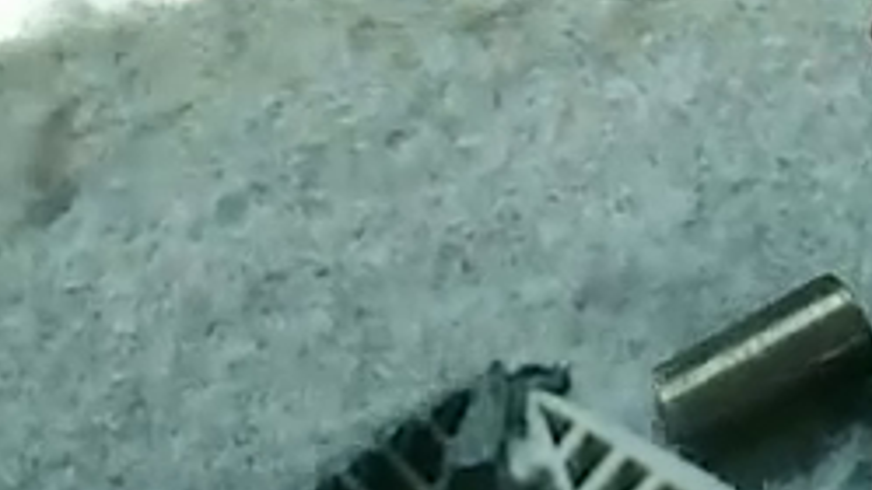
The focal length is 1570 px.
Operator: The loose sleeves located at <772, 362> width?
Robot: 1.7 centimetres.
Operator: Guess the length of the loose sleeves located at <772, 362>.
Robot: 3.5 centimetres.
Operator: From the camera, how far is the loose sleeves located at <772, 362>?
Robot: 24.2 centimetres.
